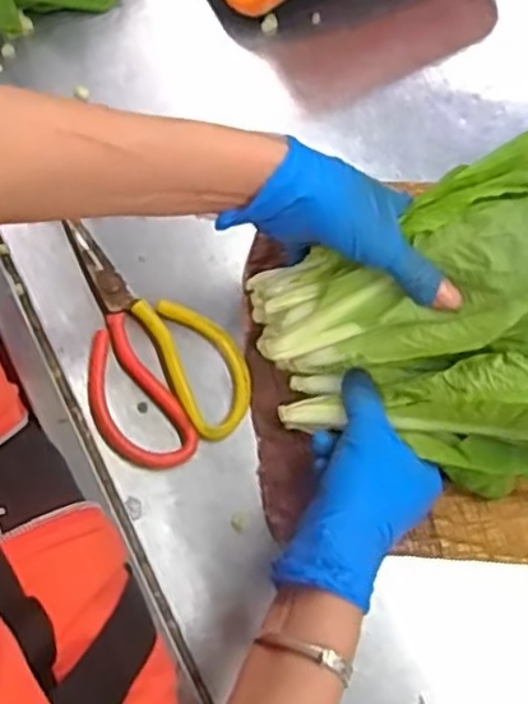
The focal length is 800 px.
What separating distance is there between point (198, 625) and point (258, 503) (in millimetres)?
78

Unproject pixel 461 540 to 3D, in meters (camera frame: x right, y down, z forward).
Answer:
(0.113, 0.108, 0.507)

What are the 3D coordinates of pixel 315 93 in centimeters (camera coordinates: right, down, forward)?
(3.6, -19.1, 57.5)

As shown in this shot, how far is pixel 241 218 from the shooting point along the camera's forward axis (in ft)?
1.35

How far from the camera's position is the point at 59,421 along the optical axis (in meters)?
0.48

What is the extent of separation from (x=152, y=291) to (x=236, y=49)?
0.20 m

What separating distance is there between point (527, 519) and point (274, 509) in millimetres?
150

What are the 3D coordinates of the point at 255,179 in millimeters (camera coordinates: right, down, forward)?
(-5, -87, 389)

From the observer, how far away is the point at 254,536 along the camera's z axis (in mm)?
506

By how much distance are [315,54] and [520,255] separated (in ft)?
0.81

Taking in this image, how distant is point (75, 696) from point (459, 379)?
0.26m

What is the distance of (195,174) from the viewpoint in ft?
1.23

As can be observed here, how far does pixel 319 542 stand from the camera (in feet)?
1.36

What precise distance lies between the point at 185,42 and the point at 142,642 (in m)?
0.41

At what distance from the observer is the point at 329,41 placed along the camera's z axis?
23.17 inches

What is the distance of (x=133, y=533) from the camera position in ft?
1.62

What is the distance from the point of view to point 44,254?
1.713ft

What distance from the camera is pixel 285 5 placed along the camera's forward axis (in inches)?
22.68
